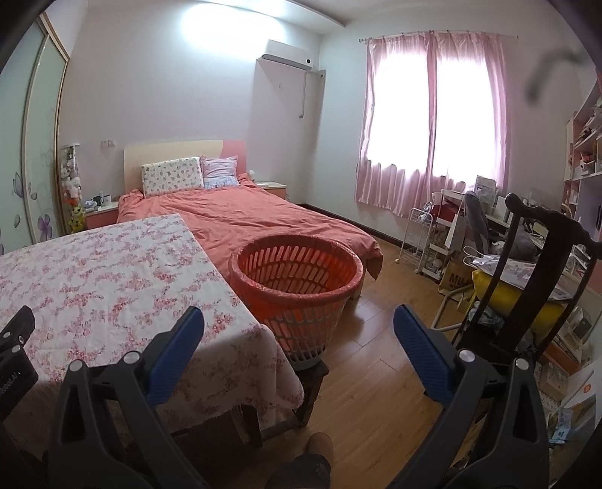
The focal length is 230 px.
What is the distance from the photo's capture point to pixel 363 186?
2.745 m

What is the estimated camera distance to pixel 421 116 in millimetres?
1913

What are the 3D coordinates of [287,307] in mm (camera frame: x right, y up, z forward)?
(-20, -99, 362)

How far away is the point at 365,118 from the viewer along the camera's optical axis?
2.461 meters

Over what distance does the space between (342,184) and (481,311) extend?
104.22 inches

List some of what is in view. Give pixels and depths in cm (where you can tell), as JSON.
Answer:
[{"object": "cluttered chair", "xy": [527, 271]}, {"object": "floor", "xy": [376, 376], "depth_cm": 96.2}, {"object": "bed", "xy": [263, 222], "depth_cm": 144.5}, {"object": "basket", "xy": [297, 286], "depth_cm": 64.6}]

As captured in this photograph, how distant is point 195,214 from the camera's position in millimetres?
1558

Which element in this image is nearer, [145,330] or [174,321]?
[145,330]

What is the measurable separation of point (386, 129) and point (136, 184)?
286.2 cm

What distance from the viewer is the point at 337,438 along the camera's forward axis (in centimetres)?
66.1

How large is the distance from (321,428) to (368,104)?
306.9 centimetres

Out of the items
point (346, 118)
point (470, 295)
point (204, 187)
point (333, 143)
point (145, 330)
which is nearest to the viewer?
point (145, 330)

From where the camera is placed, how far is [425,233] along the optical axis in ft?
7.192

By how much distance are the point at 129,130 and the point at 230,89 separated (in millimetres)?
1304

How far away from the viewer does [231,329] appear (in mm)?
269

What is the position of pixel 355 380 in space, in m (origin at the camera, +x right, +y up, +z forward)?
(0.265, -0.640, 0.945)

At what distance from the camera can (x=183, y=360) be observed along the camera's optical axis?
0.083 m

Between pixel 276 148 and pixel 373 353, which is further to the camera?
pixel 276 148
